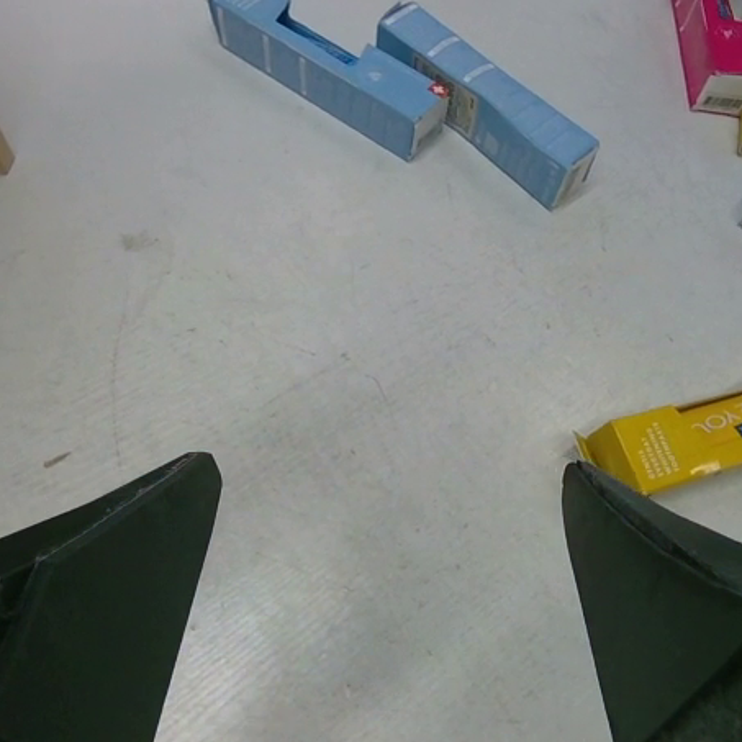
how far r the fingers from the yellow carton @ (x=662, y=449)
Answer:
19.6cm.
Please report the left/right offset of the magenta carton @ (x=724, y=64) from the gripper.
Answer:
21.3cm right.
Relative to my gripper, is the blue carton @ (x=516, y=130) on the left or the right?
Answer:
Right.
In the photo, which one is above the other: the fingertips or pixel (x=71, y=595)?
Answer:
The fingertips.
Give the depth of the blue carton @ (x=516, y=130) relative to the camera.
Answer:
37.6cm.
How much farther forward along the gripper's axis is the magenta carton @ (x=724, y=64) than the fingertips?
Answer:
37.0cm.
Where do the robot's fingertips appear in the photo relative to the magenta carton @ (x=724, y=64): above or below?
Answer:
Below.
